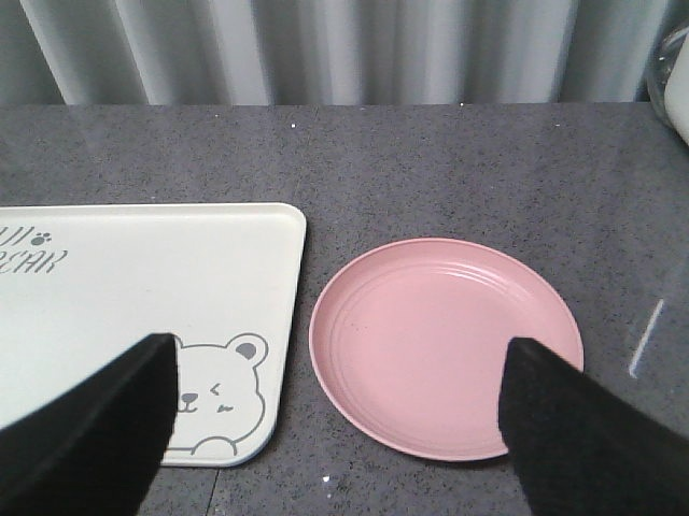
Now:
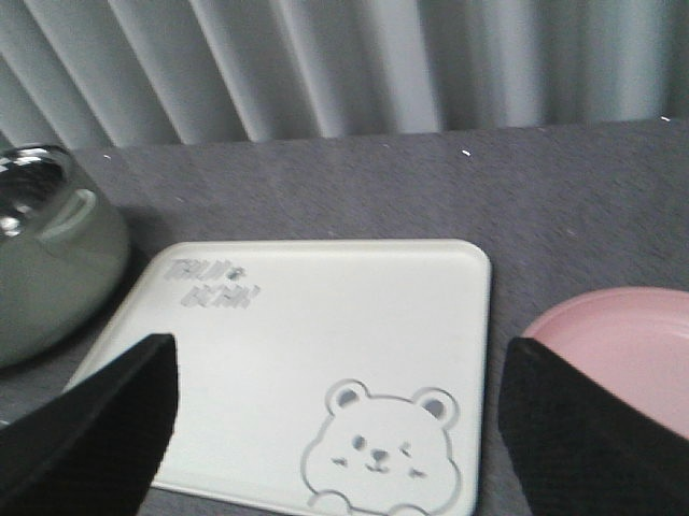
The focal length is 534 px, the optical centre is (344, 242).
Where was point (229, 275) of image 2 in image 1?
[33, 241]
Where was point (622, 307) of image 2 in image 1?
[413, 254]
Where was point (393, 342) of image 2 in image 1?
[210, 295]
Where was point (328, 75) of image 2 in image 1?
[154, 40]
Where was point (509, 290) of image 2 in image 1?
[322, 246]
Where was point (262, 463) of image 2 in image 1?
hidden
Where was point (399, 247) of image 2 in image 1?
[222, 209]
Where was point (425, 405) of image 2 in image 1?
[237, 349]
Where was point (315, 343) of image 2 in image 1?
[129, 301]
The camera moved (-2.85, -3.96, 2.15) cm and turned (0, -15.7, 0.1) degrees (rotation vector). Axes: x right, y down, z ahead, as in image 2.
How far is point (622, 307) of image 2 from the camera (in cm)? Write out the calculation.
Same point in image 1: (413, 254)
Lens distortion: small
With the camera's turn undone = (413, 254) rotated by (0, 15.7, -0.1) degrees = (571, 255)
Disparity in y = 255 - 307 = -52 px
Pixels from centre = 255 - 242 = 13 px
Depth = (focal length × move down - pixels from centre × move ahead) / disparity = (534 × (-3.96) - 13 × 2.15) / (-52) = (-2114.64 - 27.95) / (-52) = -2142.59 / (-52) = 41.2 cm
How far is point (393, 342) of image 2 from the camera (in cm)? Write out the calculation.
Same point in image 1: (210, 295)
Lens distortion: small
With the camera's turn undone = (210, 295) rotated by (0, 15.7, -0.1) degrees = (359, 294)
Disparity in y = 294 - 342 = -48 px
Pixels from centre = 294 - 242 = 52 px
Depth = (focal length × move down - pixels from centre × move ahead) / disparity = (534 × (-3.96) - 52 × 2.15) / (-48) = (-2114.64 - 111.8) / (-48) = -2226.44 / (-48) = 46.4 cm
